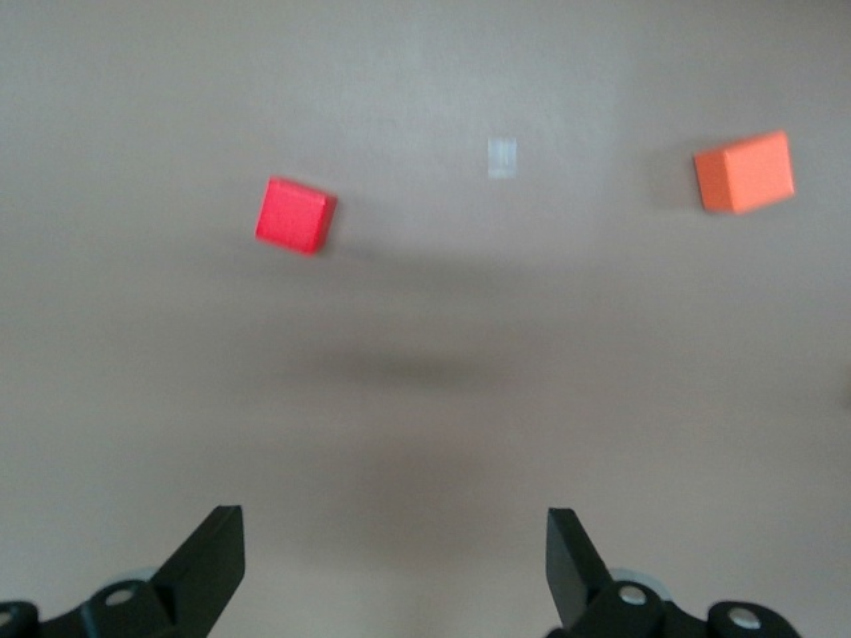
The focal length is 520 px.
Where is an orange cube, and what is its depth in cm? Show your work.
Position in the image: (746, 173)
Endpoints: (738, 141), (754, 207)
Size in pixels = sqrt((754 - 738)**2 + (207 - 141)**2) = 68 px
Physical size ~ 5.4 cm
Distance from the camera = focal length * physical size / size in pixels = 520 * 5.4 / 68 = 41.3 cm
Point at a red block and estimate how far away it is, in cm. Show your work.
Position in the image: (297, 212)
Endpoints: (285, 248), (304, 187)
Size in pixels = sqrt((304 - 285)**2 + (248 - 187)**2) = 64 px
Physical size ~ 5.1 cm
Distance from the camera = focal length * physical size / size in pixels = 520 * 5.1 / 64 = 41.4 cm
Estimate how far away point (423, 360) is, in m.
0.492
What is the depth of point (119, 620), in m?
0.097
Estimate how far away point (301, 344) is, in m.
0.485
